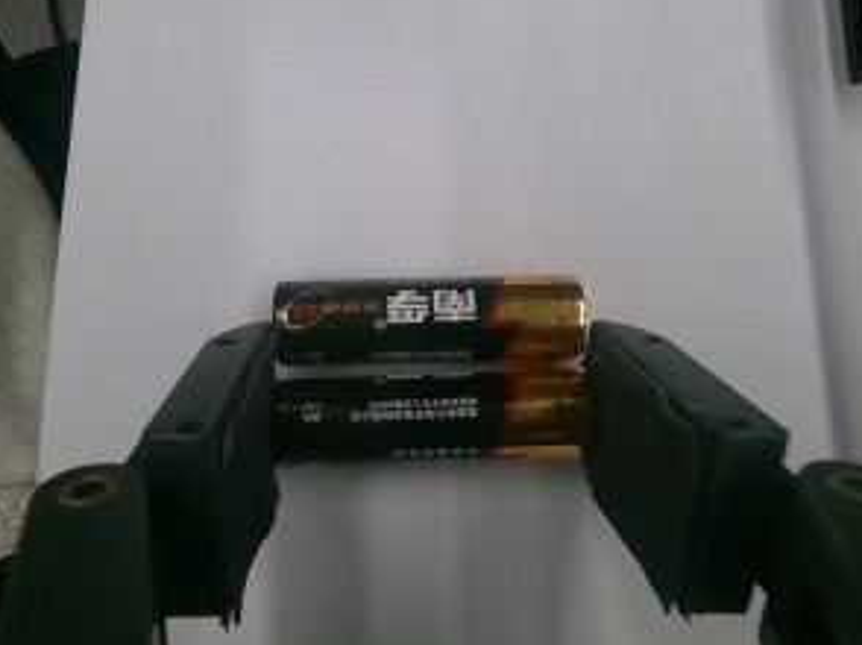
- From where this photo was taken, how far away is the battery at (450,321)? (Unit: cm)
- The battery at (450,321) is at a depth of 8.8 cm.
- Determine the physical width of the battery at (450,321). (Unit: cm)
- The true width of the battery at (450,321) is 1.1 cm.
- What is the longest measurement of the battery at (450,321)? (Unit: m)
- In real life, the battery at (450,321) is about 0.042 m long.
